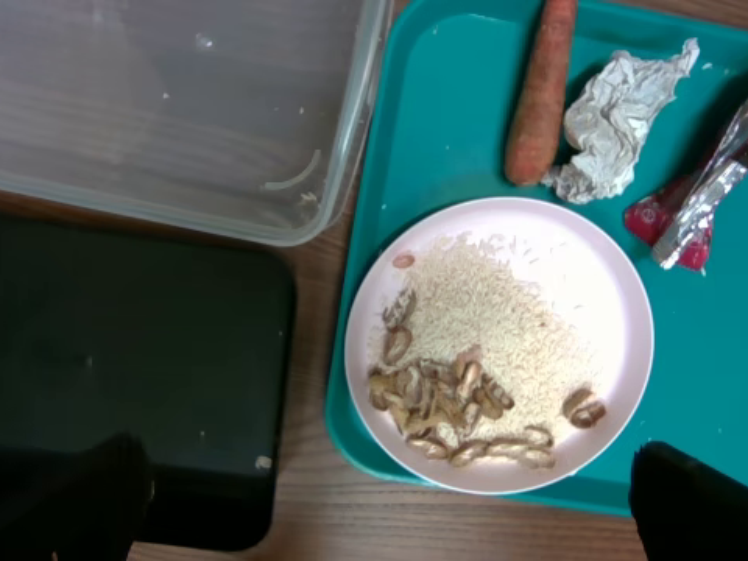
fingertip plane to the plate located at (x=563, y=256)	21.2 centimeters
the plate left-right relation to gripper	right
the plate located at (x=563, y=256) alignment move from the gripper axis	10.4 centimeters right; 4.9 centimeters down
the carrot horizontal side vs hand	right
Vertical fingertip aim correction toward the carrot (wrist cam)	up
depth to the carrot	27.4 centimeters
